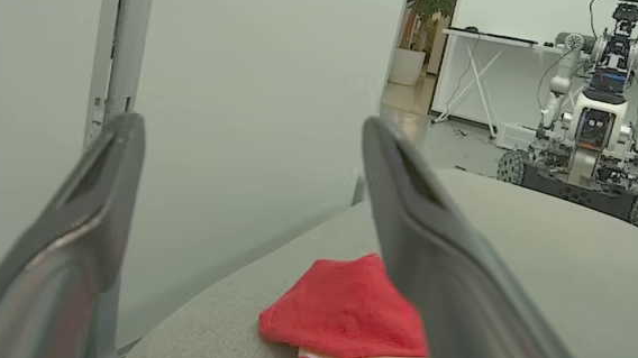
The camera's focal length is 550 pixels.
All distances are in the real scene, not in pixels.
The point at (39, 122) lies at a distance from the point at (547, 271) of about 70 centimeters.
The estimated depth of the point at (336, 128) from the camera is 137 centimeters.
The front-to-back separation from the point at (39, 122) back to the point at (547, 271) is 23 centimeters.
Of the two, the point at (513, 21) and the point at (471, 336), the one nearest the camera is the point at (471, 336).
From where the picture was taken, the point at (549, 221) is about 107 centimeters away.
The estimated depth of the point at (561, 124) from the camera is 249 centimeters.
